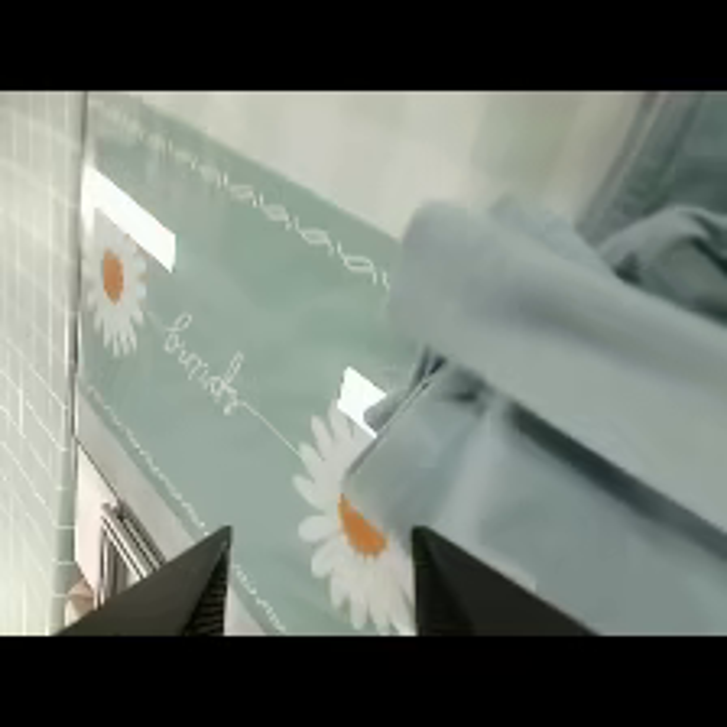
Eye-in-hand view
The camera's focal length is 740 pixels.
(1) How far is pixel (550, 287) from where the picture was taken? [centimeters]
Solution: 23.0 cm
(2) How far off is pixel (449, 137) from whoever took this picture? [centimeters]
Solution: 28.7 cm
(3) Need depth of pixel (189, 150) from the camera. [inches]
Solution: 18.1 in
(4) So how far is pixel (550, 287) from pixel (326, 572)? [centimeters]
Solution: 23.8 cm
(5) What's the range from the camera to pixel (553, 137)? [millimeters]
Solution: 251 mm
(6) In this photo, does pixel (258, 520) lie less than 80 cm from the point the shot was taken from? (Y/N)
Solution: Y
